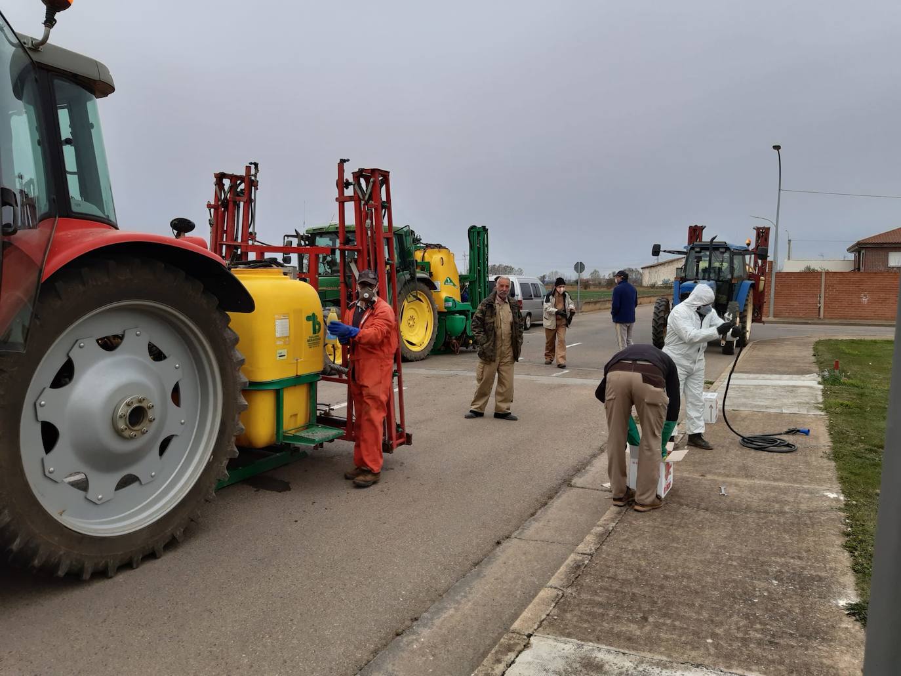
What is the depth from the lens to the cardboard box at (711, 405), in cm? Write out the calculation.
Opposite edges: (710, 391), (710, 424)
Actual size across the line of sight ~ 33.0 cm
Size in pixels = 424 - 391 = 33 px
Focal length ~ 690 px
Depth = focal length * actual size / size in pixels = 690 * 33.0 / 33 = 690.0 cm
